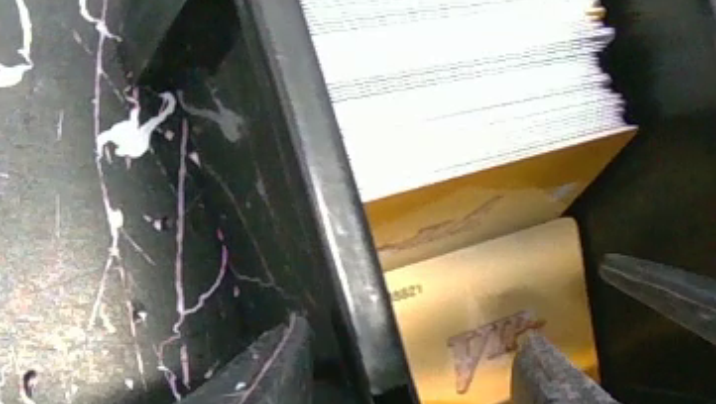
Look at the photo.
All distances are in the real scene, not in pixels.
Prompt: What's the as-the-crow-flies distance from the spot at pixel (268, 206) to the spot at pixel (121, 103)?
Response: About 2.1 inches

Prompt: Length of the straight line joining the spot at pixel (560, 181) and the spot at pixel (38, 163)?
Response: About 4.9 inches

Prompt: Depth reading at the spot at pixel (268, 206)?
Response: About 7.2 inches

